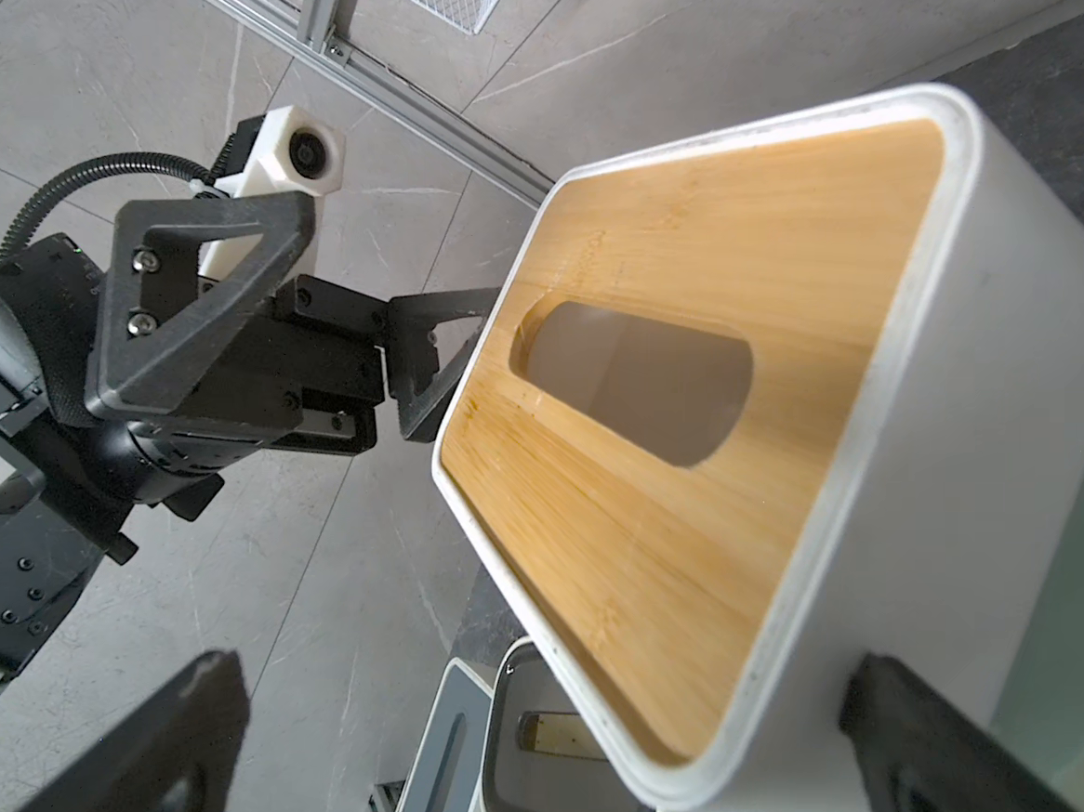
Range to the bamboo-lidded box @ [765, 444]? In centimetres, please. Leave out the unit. 10.8
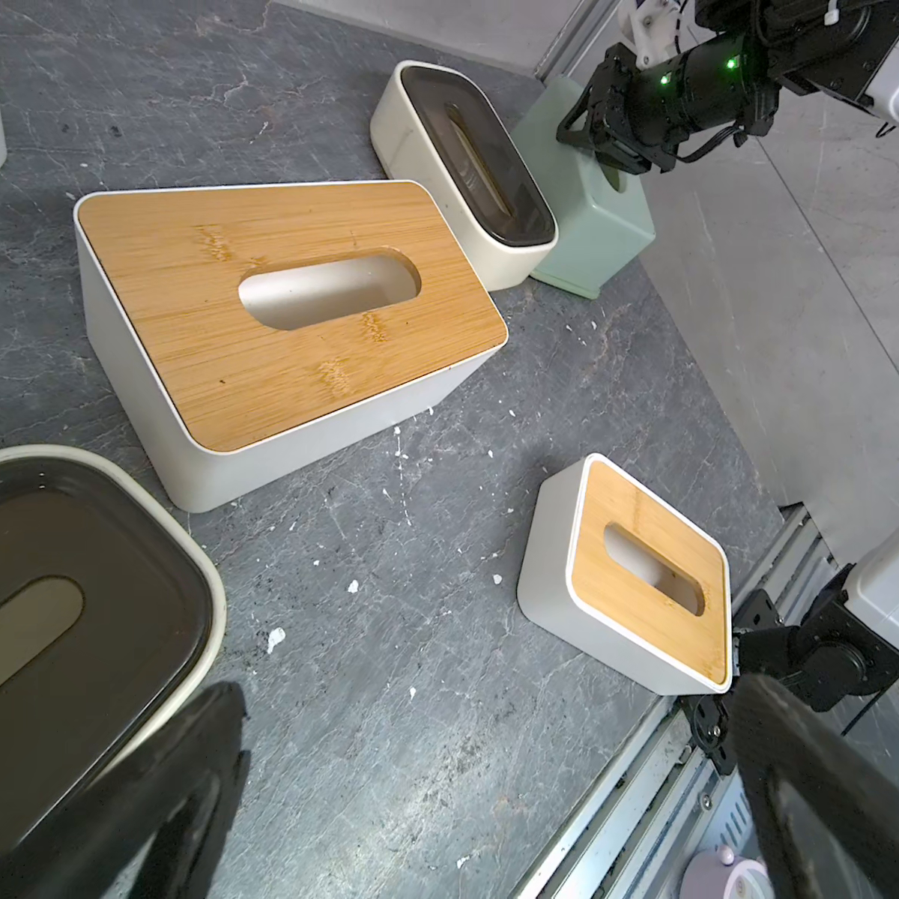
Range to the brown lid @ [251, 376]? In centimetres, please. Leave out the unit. 23.5
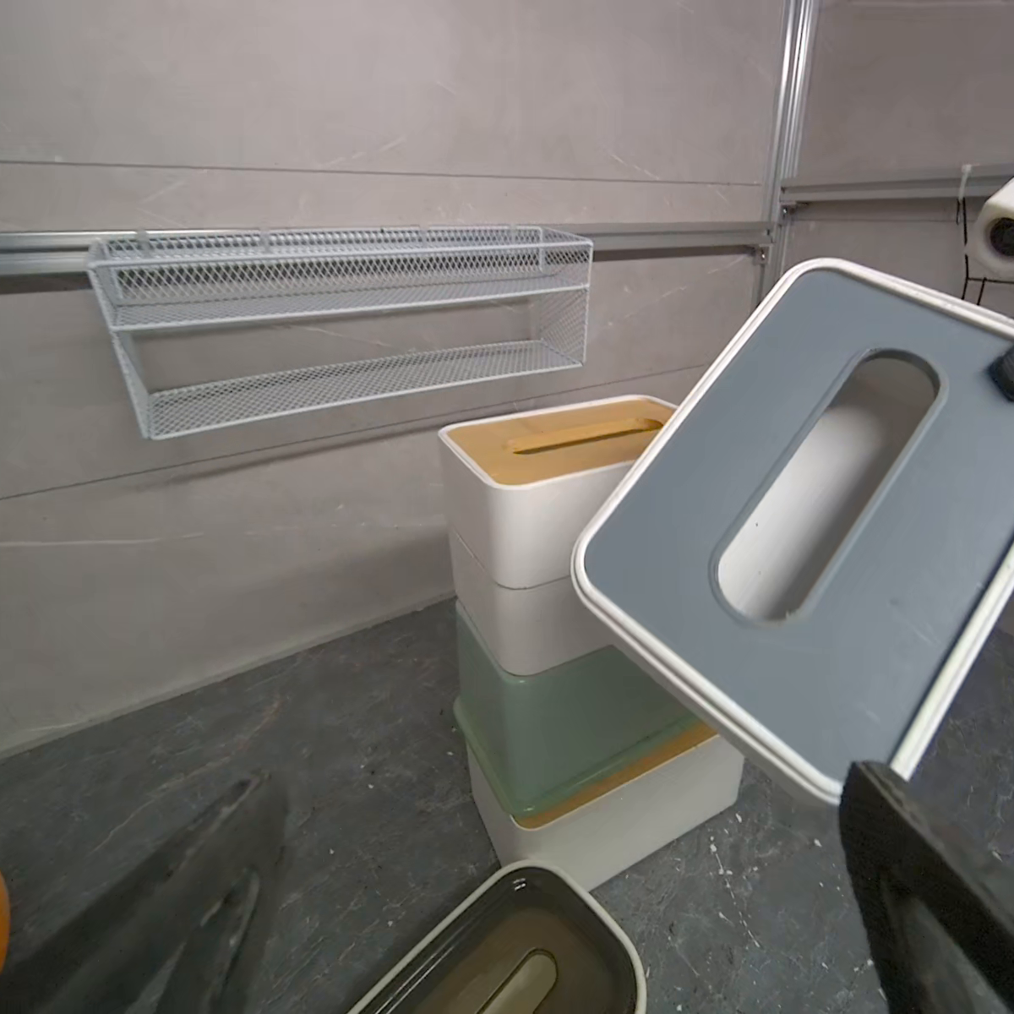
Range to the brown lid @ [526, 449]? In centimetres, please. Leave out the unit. 34.6
